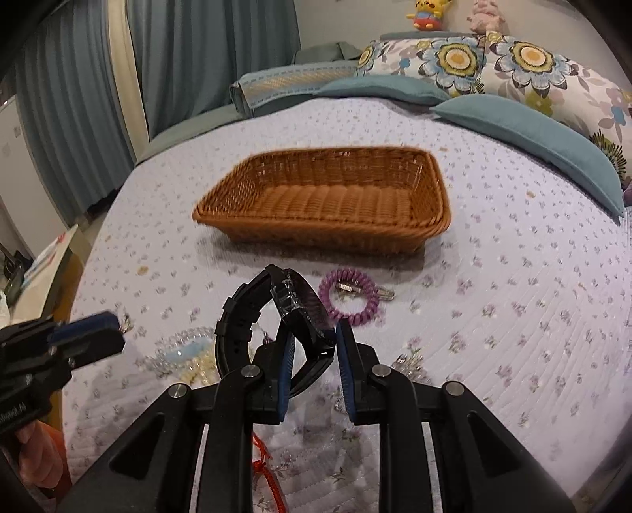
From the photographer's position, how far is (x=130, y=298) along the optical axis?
24.5 centimetres

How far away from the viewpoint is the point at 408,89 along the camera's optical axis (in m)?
0.59

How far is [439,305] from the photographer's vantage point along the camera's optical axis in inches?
7.56

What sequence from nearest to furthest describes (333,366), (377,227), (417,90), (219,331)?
(219,331) < (333,366) < (377,227) < (417,90)

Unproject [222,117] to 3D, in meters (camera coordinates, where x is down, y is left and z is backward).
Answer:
(-0.917, 0.577, -1.251)

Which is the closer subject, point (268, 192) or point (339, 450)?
point (339, 450)

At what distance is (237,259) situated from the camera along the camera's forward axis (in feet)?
0.92

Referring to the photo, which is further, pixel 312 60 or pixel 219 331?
pixel 312 60

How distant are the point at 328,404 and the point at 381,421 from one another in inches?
4.05

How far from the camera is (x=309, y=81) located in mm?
986

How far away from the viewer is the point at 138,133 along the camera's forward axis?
1.43m

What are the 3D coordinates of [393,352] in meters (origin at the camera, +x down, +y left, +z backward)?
(0.069, -0.061, -0.172)

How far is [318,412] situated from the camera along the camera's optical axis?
0.15 meters

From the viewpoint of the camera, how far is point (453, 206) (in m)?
0.29

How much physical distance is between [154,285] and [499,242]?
432mm

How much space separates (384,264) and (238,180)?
24.4cm

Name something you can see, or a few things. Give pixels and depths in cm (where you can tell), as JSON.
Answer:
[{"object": "side table", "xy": [41, 286]}, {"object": "black wristwatch", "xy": [300, 311], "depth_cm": 9.9}, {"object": "silver clip", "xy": [385, 293], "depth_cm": 21.0}, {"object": "flowered bedspread", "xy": [513, 315], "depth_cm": 16.4}, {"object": "red cord", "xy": [274, 489]}, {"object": "purple spiral hair tie", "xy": [350, 296]}]

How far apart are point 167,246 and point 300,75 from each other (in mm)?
1136
